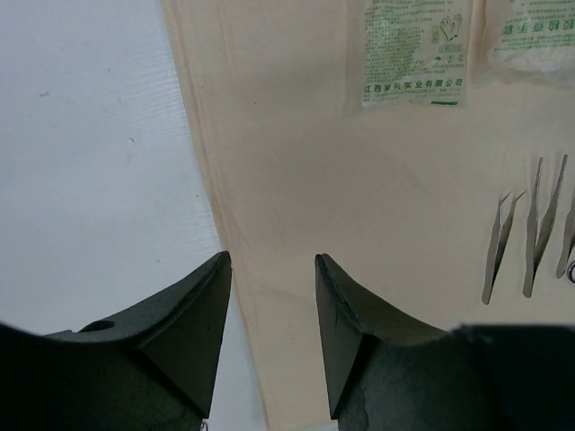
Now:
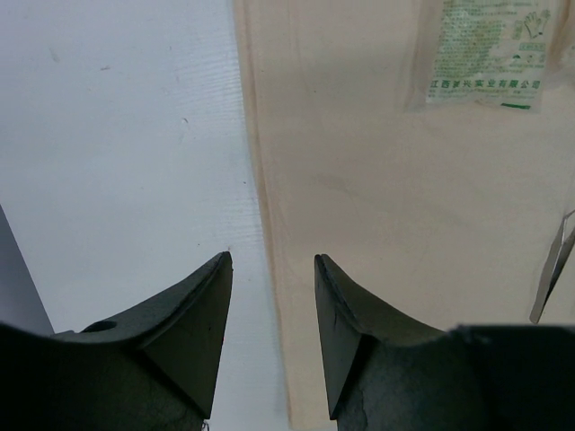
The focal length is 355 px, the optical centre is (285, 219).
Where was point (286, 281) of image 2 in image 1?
[248, 288]
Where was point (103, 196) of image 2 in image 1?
[56, 221]
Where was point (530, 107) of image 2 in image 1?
[457, 103]
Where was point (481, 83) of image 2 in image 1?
[409, 84]
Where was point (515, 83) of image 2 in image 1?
[440, 82]
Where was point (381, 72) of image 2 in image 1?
[317, 80]
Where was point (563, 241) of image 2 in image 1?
[502, 224]
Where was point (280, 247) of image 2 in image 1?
[239, 256]
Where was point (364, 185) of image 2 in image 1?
[313, 188]
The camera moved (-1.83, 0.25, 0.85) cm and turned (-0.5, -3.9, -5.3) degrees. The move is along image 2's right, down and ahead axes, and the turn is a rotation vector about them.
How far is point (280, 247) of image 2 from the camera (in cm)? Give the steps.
In image 1: (239, 256)
Lens distortion: small
With the camera's turn undone = (239, 256) rotated by (0.5, 3.9, 5.3) degrees = (260, 249)
Shift in x = 260 - 280 = -20 px
Pixels from centre = 260 - 285 = -25 px
Depth = (focal length * move right - pixels from centre * move ahead) / shift = (355 * (-1.83) - (-25) * 0.85) / (-20) = (-649.65 - (-21.25)) / (-20) = -628.4 / (-20) = 31.4 cm
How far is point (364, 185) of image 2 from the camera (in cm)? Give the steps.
In image 1: (313, 188)
Lens distortion: small
With the camera's turn undone = (313, 188) rotated by (0.5, 3.9, 5.3) degrees = (340, 188)
Shift in x = 340 - 364 = -24 px
Pixels from centre = 340 - 285 = 55 px
Depth = (focal length * move right - pixels from centre * move ahead) / shift = (355 * (-1.83) - 55 * 0.85) / (-24) = (-649.65 - 46.75) / (-24) = -696.4 / (-24) = 29.0 cm
